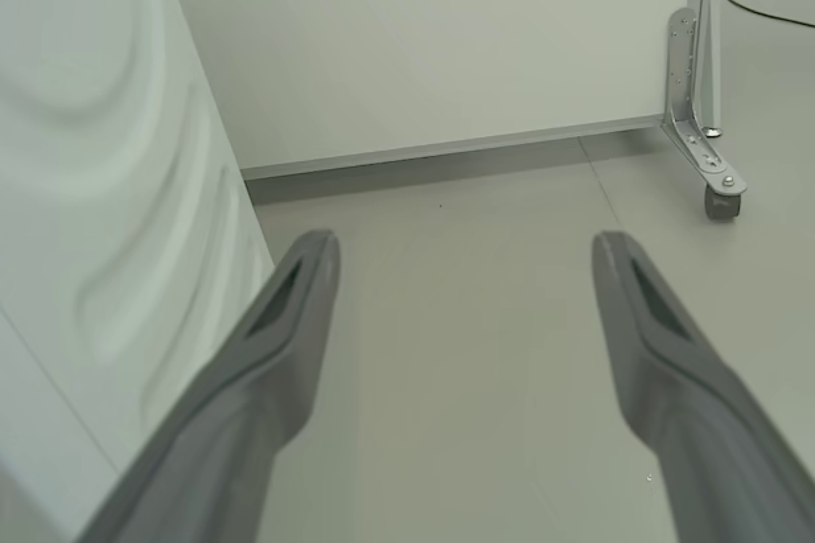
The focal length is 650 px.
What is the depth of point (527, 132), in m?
0.948
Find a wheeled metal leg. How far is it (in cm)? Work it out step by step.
Location: (724, 182)
Edges: (668, 33), (722, 220)
Span in pixels = √((722 − 668)² + (220 − 33)²) = 195 px
Real span ≈ 26.7 cm
Distance from the camera = focal length × real span / span in pixels = 650 × 26.7 / 195 = 89.0 cm
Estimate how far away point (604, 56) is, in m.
0.891
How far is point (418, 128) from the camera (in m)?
0.930
